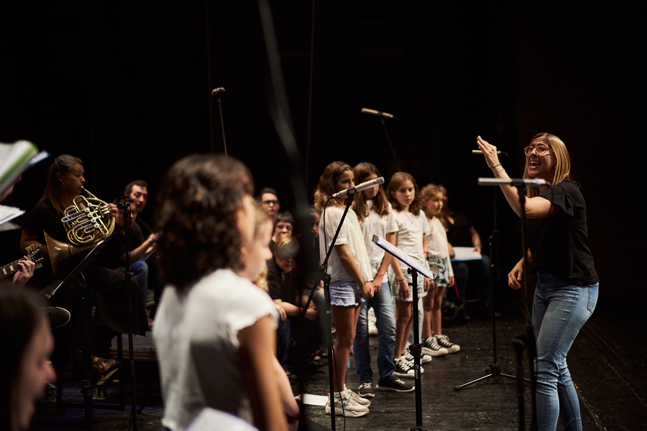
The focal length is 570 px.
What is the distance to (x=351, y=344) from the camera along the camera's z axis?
4.05 meters

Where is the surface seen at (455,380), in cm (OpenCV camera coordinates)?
(108, 135, 472)

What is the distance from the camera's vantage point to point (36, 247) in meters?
3.83

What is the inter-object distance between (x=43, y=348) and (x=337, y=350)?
9.14 ft

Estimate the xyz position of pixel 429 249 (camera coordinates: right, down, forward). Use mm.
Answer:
(1064, 343, 5777)

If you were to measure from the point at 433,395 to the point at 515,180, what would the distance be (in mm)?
2537

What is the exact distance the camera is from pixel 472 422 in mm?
3752

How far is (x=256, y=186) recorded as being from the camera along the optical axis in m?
7.66

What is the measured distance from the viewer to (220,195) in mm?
1363

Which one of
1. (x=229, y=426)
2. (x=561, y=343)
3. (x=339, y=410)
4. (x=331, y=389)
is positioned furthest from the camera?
(x=339, y=410)

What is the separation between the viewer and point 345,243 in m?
3.87

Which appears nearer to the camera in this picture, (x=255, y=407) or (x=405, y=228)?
(x=255, y=407)

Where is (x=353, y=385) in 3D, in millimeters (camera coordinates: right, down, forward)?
(244, 1385, 4668)

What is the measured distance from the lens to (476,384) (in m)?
4.57

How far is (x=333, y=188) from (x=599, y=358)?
9.65ft

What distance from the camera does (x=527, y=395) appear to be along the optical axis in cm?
421

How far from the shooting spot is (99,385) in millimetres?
4574

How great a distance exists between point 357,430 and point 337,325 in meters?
0.70

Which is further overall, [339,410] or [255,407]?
[339,410]

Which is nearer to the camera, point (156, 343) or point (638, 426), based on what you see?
point (156, 343)

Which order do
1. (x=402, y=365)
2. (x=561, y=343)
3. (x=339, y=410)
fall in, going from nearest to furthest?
(x=561, y=343), (x=339, y=410), (x=402, y=365)

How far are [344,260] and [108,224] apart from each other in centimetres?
173

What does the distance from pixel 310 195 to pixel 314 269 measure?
3.94 meters
